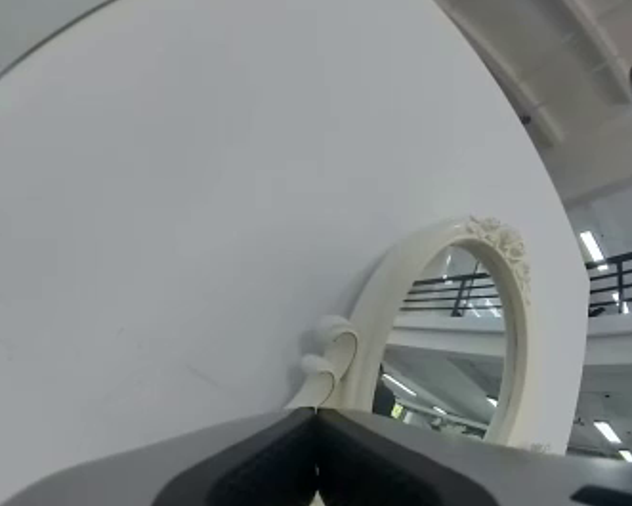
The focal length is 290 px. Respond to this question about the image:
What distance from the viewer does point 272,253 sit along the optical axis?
17.66 inches

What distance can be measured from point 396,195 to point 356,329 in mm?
315

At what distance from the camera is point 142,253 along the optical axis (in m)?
0.37

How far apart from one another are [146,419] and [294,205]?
1.297ft

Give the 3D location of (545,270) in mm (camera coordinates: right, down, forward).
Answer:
(750, 48, 802)

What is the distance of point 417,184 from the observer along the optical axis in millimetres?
615

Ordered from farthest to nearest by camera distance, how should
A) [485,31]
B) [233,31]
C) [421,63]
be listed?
[485,31] → [421,63] → [233,31]

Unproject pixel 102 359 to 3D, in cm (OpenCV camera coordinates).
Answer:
(-28.6, 14.0, 31.7)

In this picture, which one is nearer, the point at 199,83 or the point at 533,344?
the point at 199,83

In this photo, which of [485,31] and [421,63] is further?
[485,31]

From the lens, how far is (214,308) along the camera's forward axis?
0.40 meters

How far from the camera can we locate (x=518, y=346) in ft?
1.99

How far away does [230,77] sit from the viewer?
497 millimetres

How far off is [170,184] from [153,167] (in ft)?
0.13

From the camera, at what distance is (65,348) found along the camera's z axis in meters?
0.30

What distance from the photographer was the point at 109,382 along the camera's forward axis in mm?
313

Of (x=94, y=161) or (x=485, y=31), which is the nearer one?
(x=94, y=161)

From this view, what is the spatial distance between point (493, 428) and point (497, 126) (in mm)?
958

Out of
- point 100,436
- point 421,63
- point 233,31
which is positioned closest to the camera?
point 100,436

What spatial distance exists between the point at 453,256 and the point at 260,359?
417 mm

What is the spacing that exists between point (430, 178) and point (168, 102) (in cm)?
56.2

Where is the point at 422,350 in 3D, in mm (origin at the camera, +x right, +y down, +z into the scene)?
(192, 173, 481)

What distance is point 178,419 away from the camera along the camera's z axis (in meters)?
0.34
